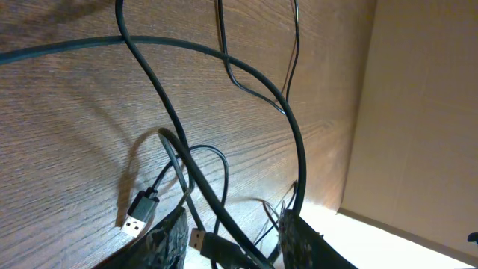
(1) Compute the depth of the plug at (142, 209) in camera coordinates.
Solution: 0.164 meters
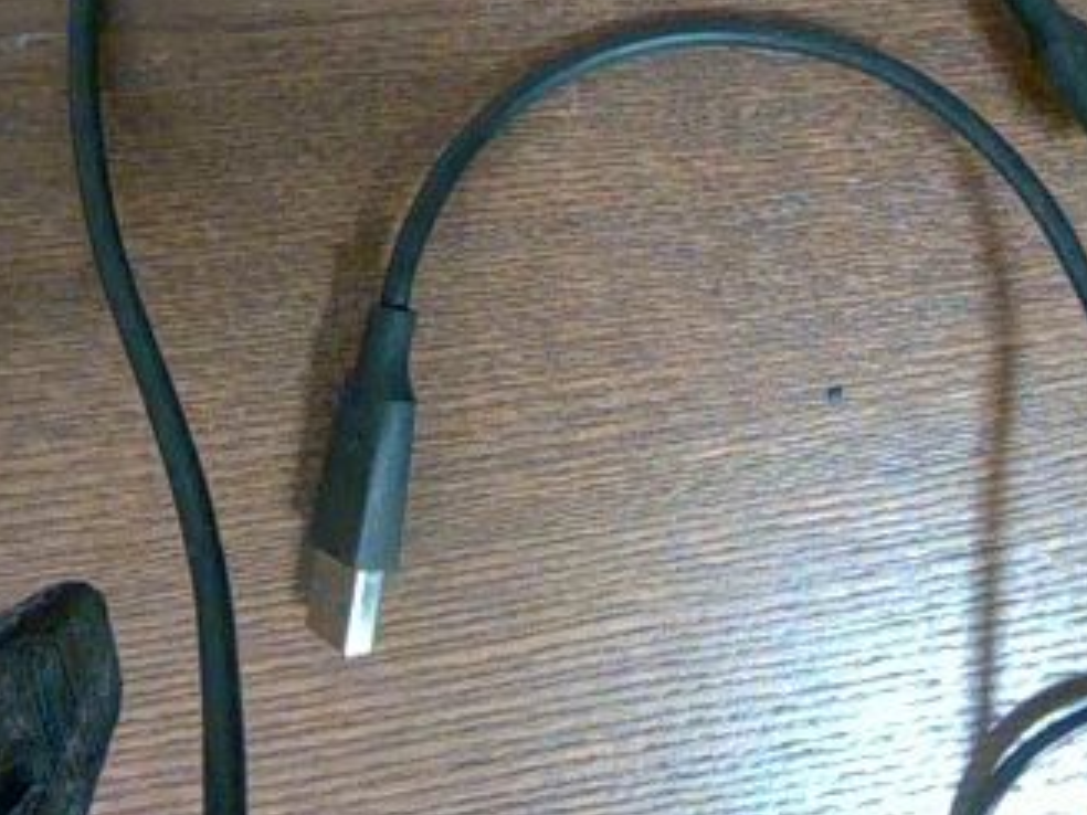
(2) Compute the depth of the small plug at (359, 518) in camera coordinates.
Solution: 0.157 meters
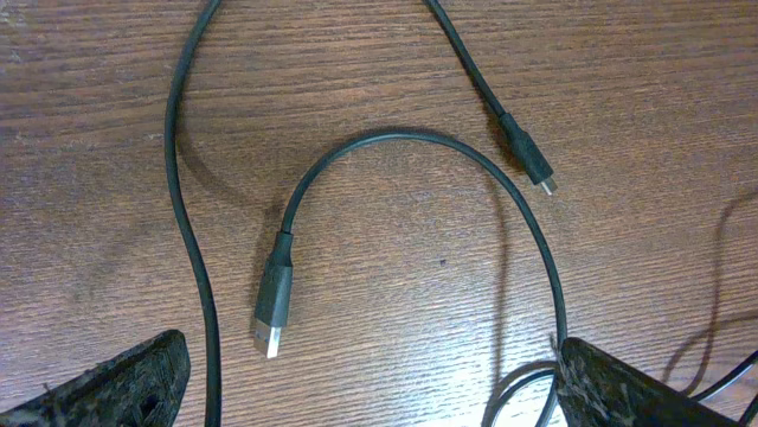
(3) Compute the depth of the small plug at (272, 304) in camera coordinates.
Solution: 0.157 meters
